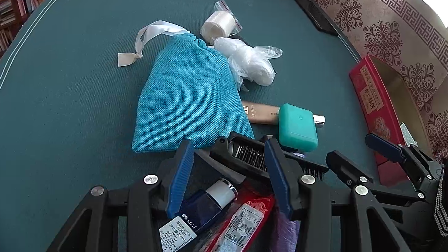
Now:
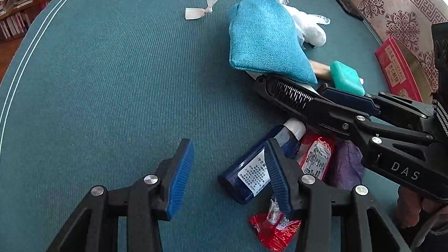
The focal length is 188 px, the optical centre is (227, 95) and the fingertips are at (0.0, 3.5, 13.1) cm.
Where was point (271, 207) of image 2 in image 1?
out of view
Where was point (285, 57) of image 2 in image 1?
[200, 126]
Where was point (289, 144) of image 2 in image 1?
[211, 210]
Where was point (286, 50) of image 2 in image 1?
[201, 118]
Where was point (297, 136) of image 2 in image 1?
[221, 202]
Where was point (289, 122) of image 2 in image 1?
[214, 185]
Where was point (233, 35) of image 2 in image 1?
[137, 110]
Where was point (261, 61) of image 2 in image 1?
[165, 141]
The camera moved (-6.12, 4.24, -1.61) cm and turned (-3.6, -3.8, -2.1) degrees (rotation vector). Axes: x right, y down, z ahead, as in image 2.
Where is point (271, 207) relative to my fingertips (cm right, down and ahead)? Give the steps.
Same point in image 1: out of view, so can't triangulate
Depth ~ 11.7 cm
Right of the camera ~ 3.2 cm
Down from the camera ~ 8.2 cm
Offset = (right, down, depth) - fingertips = (3.2, 8.2, 11.7) - (0.0, 3.5, 13.1) = (3.2, 4.7, -1.4) cm
Between the fingers? no
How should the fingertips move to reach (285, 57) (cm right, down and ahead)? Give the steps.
Same point in image 1: (200, 126)
Lens distortion: small
Corrected for the turn = (200, 126) rotated by (3.6, 3.8, 2.1) degrees = (212, 113)
Disparity in x = 212 - 285 = -73 px
Pixels from centre = 212 - 227 = -15 px
Depth = (focal length * move right - pixels from centre * move ahead) / disparity = (188 * (-6.12) - (-15) * (-1.61)) / (-73) = (-1150.56 - 24.15) / (-73) = -1174.71 / (-73) = 16.1 cm
Right of the camera ~ 5.2 cm
Down from the camera ~ -3.4 cm
Offset = (right, down, depth) - fingertips = (5.2, -3.4, 16.1) - (0.0, 3.5, 13.1) = (5.2, -6.9, 3.0) cm
Between the fingers? no
